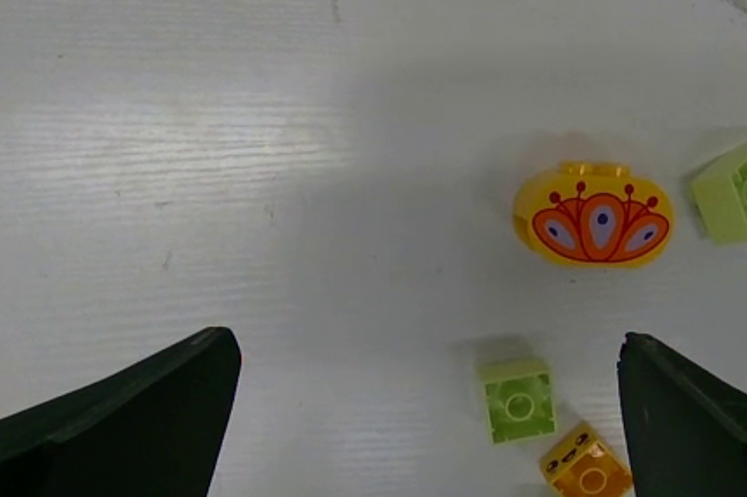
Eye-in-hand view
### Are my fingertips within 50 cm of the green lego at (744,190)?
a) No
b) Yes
b) Yes

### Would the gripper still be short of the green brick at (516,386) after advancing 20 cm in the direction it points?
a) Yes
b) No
b) No

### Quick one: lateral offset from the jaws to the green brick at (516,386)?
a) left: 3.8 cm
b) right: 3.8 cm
b) right: 3.8 cm

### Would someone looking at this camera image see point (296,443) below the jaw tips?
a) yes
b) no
a) yes

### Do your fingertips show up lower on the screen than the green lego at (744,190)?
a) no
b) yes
b) yes

